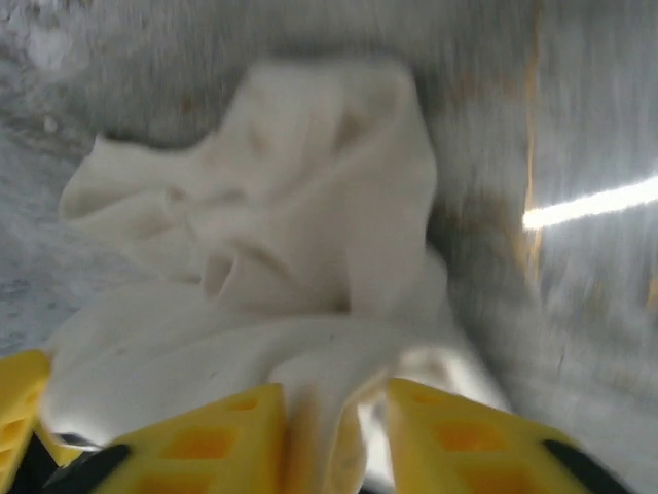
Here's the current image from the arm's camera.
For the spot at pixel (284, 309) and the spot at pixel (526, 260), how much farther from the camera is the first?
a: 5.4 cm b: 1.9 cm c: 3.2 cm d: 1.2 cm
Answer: c
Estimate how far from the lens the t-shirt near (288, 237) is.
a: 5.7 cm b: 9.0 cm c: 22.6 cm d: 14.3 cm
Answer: d
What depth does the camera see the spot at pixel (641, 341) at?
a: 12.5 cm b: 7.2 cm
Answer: a
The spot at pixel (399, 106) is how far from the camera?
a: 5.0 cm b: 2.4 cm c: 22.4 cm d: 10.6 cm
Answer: d
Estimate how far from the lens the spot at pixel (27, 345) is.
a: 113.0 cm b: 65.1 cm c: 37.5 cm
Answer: b
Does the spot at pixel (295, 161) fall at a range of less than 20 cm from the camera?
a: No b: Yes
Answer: b
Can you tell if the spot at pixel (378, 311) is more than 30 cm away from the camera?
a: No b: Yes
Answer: a
